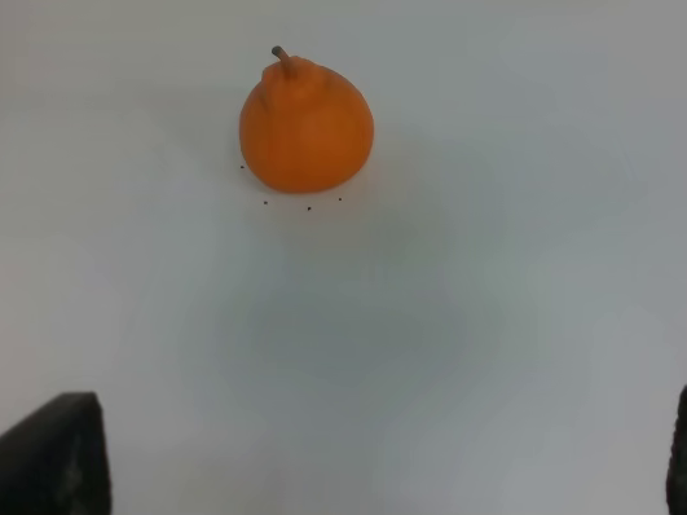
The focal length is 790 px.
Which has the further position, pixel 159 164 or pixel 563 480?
pixel 159 164

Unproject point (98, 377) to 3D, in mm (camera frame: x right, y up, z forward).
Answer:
(-132, -65, 434)

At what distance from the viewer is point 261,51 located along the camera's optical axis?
2.058ft

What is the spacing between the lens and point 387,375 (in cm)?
42.4

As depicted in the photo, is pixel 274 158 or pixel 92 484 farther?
pixel 274 158

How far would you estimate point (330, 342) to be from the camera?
44.1 cm

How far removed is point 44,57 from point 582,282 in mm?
445

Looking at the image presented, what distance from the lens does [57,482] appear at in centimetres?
10.3

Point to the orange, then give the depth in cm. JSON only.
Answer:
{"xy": [307, 131], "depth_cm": 46.4}

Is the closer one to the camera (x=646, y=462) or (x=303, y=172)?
(x=646, y=462)

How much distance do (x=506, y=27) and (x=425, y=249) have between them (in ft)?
0.826

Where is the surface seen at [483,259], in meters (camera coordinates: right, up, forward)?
(0.085, -0.001, 0.476)

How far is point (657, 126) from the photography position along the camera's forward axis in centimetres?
55.1

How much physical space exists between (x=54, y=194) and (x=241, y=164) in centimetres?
12.3

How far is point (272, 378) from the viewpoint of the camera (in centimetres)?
42.7

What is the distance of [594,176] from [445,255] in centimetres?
12.3

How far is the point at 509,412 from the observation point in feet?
1.336

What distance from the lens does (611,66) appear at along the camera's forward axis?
599 millimetres
